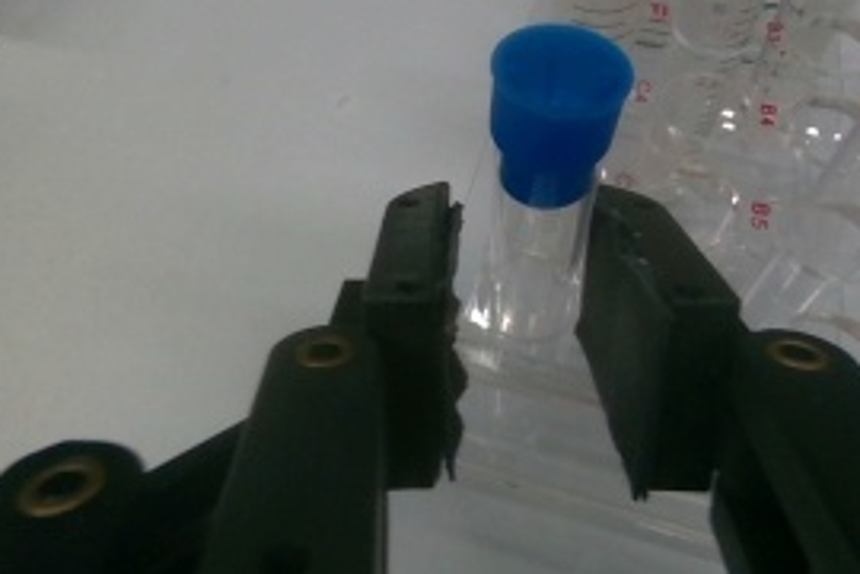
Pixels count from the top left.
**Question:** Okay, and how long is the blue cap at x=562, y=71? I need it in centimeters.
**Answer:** ~1.8 cm

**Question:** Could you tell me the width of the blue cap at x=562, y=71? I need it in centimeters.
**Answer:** ~1.2 cm

